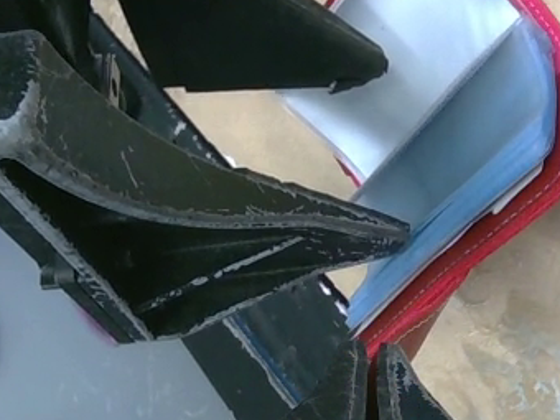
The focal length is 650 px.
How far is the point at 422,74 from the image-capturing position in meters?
0.230

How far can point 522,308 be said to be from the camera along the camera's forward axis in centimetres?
21.9

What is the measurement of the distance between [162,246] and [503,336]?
5.14 inches

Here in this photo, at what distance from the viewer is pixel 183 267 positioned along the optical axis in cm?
16.9

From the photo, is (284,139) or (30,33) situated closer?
(30,33)

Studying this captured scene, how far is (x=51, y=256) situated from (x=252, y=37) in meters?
0.095

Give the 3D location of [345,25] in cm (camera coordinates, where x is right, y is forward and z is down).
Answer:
(2.1, 20.7, -5.7)

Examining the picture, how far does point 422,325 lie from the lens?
0.190 metres

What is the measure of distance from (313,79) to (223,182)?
8.6 centimetres

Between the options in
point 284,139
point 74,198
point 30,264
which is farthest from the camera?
point 30,264

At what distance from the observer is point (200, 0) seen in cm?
19.4

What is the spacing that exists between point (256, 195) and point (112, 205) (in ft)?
0.127

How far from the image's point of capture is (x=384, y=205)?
0.245 m

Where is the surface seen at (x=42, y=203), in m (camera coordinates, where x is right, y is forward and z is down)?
(-0.041, 0.121, -0.001)

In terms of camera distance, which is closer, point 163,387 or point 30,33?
point 30,33

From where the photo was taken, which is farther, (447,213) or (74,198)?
(447,213)

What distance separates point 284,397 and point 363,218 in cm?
17.1

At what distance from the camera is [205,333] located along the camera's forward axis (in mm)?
364

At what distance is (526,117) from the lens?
0.632 feet

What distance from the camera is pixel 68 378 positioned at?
52.1cm

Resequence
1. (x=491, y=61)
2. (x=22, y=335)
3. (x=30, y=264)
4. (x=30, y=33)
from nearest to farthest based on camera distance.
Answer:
(x=30, y=33)
(x=491, y=61)
(x=30, y=264)
(x=22, y=335)

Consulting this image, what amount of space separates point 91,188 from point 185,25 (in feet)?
0.328

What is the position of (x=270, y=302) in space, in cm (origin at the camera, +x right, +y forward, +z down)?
(-0.4, 32.3, 4.6)
